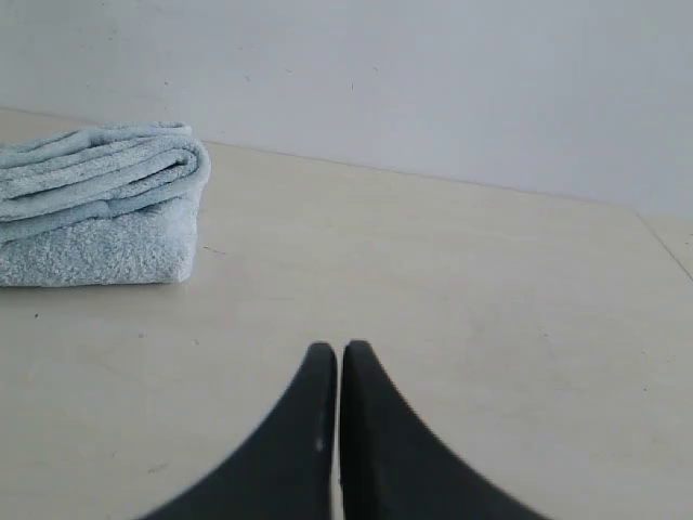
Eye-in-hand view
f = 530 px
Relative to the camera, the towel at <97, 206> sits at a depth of 15.7 in.
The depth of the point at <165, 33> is 23.7 in.
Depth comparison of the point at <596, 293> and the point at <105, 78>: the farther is the point at <105, 78>.
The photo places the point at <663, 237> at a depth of 24.7 in.
